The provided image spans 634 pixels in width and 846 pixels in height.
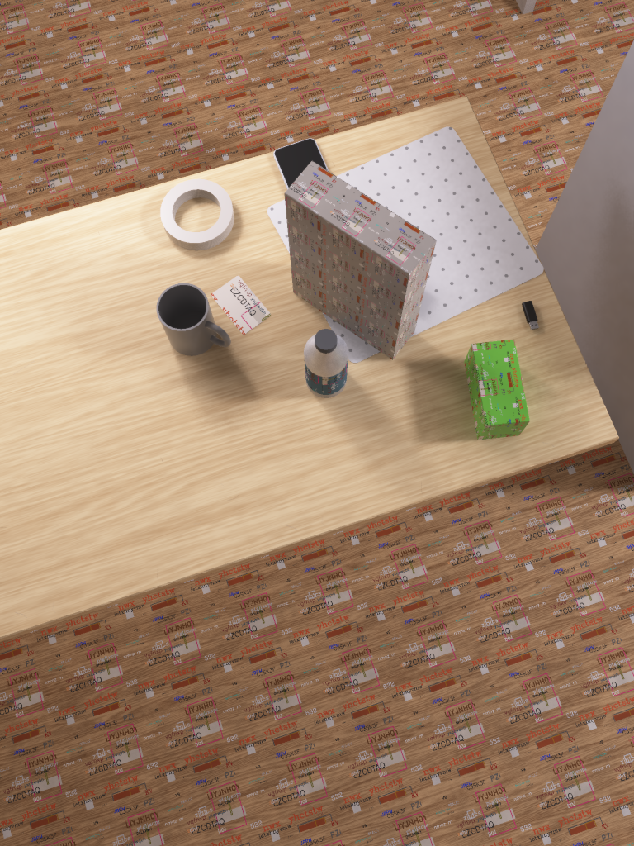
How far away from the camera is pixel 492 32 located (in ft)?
7.717

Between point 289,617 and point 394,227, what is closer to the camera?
point 394,227

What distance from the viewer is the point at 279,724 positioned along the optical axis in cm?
183.8

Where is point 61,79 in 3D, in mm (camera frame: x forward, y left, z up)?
(2326, 687, 923)

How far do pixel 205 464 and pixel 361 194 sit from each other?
1.471ft

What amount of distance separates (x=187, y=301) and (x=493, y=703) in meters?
1.114

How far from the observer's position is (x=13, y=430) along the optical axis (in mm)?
1274

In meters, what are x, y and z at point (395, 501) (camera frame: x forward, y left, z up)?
(1.236, -0.113, -0.112)

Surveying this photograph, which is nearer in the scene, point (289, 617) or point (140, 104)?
point (289, 617)

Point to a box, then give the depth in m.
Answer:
(356, 259), 1.087 m

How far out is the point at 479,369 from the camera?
1216mm

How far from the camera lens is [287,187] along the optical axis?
54.26 inches

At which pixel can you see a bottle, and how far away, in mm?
[326,363], 1170 mm

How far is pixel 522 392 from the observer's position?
1.205 meters

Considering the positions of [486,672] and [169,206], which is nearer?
[169,206]

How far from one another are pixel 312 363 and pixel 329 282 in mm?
121

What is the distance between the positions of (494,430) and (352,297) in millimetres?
272

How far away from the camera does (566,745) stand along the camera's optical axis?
5.963 ft

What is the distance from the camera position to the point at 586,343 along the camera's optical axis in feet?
6.632
